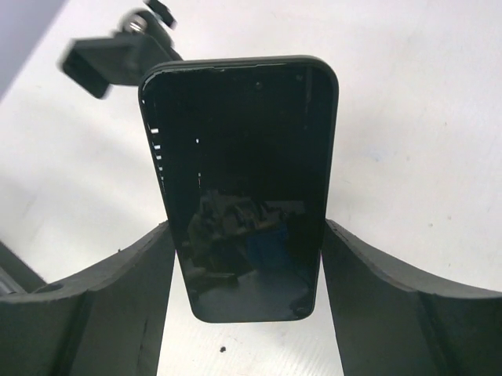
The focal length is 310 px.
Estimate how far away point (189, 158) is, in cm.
12.0
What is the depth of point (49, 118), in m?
0.471
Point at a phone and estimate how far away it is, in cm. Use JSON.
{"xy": [239, 129], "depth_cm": 11.3}
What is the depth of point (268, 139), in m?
0.115
